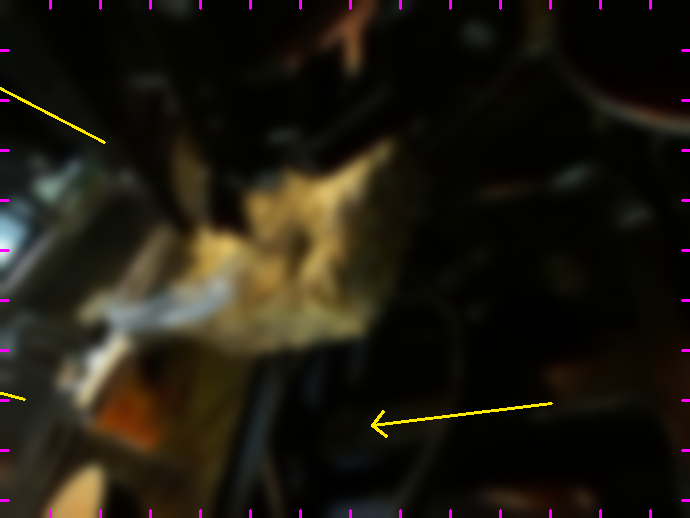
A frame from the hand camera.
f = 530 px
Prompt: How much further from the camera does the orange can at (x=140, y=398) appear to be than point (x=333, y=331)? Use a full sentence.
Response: The front-to-back separation from point (x=333, y=331) back to the orange can at (x=140, y=398) is 21.2 cm.

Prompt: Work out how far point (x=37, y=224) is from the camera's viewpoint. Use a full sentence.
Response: The camera sees point (x=37, y=224) at a depth of 75.3 cm.

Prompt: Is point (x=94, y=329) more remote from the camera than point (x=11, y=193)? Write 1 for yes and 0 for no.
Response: 0

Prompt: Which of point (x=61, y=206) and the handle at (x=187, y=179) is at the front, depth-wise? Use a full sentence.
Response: When point (x=61, y=206) and the handle at (x=187, y=179) are compared by distance to the camera, the closer is the handle at (x=187, y=179).

